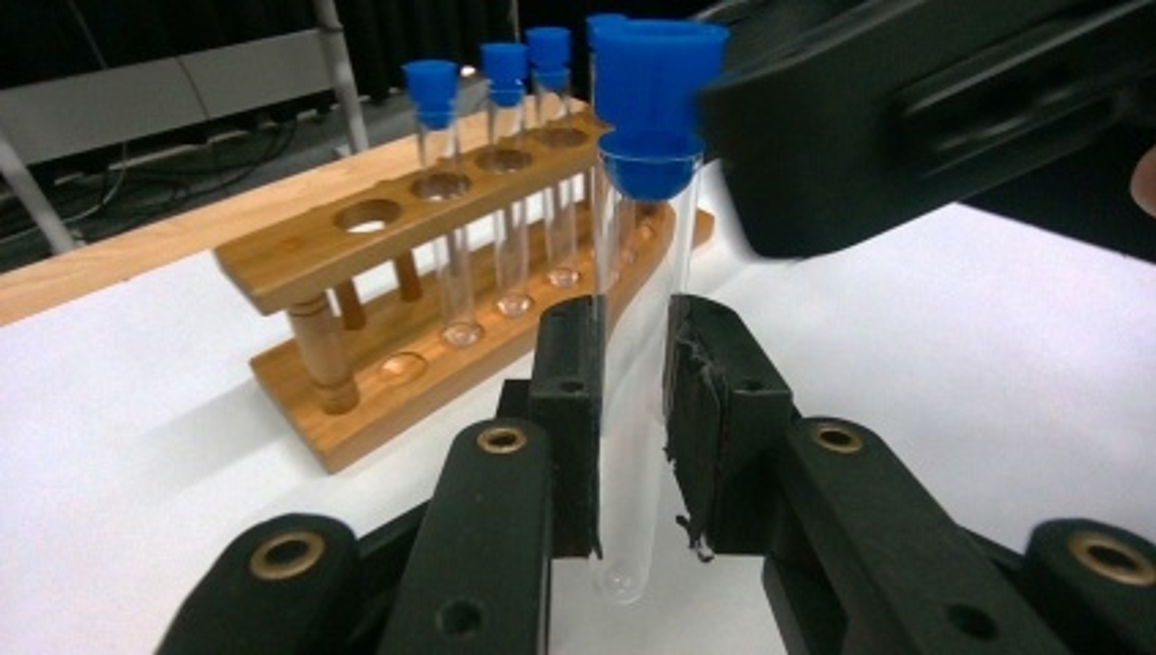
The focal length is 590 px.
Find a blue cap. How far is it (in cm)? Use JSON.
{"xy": [432, 75], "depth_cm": 19.2}
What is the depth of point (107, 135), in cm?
134.5
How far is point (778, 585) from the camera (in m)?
0.075
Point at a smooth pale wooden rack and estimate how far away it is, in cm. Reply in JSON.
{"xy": [366, 372], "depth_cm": 24.2}
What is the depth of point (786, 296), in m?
0.307
